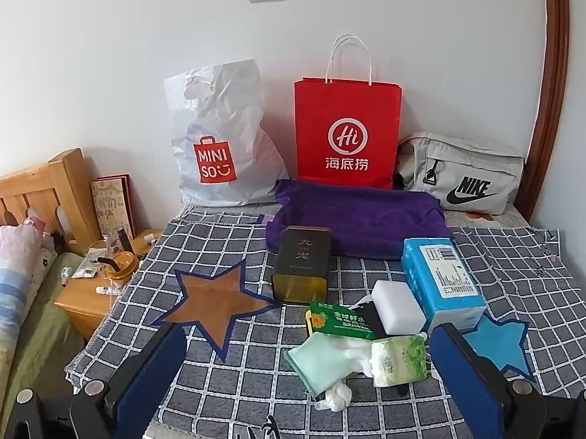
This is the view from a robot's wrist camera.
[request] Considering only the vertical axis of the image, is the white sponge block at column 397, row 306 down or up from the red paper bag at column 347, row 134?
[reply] Down
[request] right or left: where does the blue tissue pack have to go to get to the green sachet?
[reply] Left
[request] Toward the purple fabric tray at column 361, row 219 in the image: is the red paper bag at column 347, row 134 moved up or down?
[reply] Down
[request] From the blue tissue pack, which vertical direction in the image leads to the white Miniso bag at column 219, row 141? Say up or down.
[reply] Up
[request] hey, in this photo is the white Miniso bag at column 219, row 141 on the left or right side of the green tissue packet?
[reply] Left
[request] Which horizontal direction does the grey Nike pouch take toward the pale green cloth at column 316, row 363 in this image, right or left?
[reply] Left
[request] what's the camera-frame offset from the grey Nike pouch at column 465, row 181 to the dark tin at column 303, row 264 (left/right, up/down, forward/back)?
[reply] Left: 38.0 centimetres, down: 17.6 centimetres, back: 20.0 centimetres
